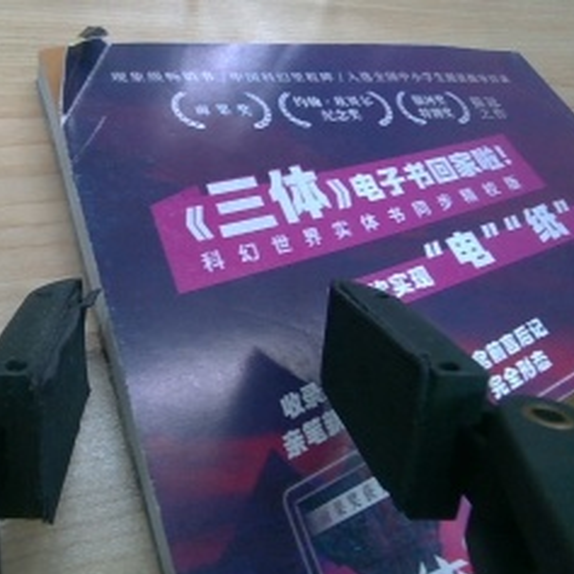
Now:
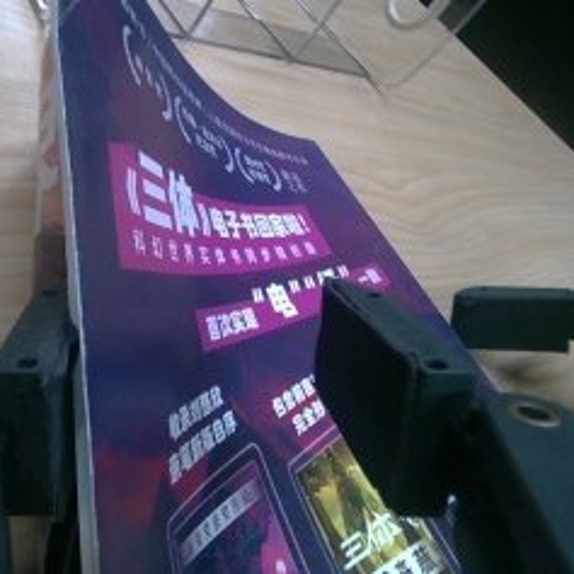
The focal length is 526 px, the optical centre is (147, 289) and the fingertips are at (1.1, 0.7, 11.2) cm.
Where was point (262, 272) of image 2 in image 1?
[440, 223]
